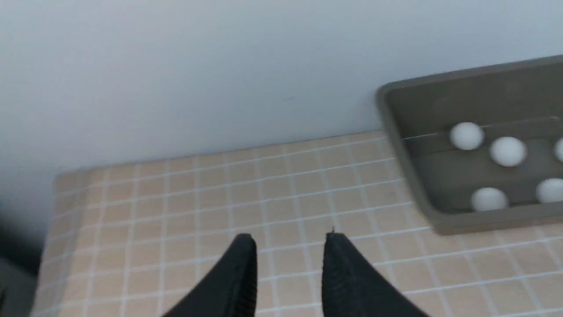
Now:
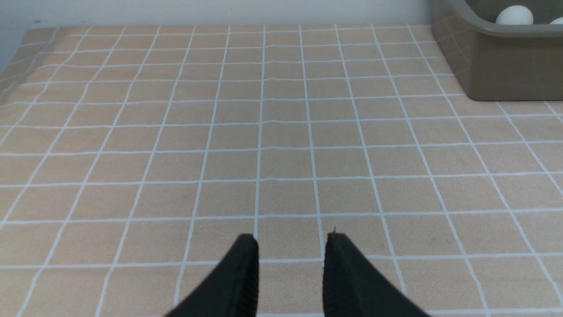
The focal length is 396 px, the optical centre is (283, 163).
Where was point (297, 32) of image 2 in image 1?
[285, 158]
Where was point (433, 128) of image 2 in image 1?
[405, 275]
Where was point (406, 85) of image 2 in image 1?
[382, 221]
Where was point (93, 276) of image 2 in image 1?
out of view
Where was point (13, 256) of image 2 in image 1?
out of view
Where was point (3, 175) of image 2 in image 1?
out of view
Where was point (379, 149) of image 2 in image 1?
hidden
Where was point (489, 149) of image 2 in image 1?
[449, 295]
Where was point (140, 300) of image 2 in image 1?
out of view
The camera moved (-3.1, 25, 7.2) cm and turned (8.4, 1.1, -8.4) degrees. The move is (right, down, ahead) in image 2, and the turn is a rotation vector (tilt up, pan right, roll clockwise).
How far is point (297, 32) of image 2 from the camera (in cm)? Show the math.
Match in image 1: (285, 158)
Lens distortion: small
With the camera's turn undone = (285, 158) rotated by (-8.4, -1.1, 8.4) degrees = (274, 216)
Parallax in y = 216 - 32 = 184 px
Pixels from centre = 216 - 163 = 53 px
Depth = (focal length * move down - pixels from centre * move ahead) / parallax = (396 * 25 - 53 * 7.2) / 184 = (9900 - 381.6) / 184 = 9518.4 / 184 = 51.7 cm
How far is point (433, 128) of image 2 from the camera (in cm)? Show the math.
Match in image 1: (405, 275)
Lens distortion: small
With the camera's turn undone = (405, 275) rotated by (-8.4, -1.1, 8.4) degrees = (381, 357)
Parallax in y = 357 - 128 = 229 px
Pixels from centre = 357 - 163 = 194 px
Depth = (focal length * move down - pixels from centre * move ahead) / parallax = (396 * 25 - 194 * 7.2) / 229 = (9900 - 1396.8) / 229 = 8503.2 / 229 = 37.1 cm
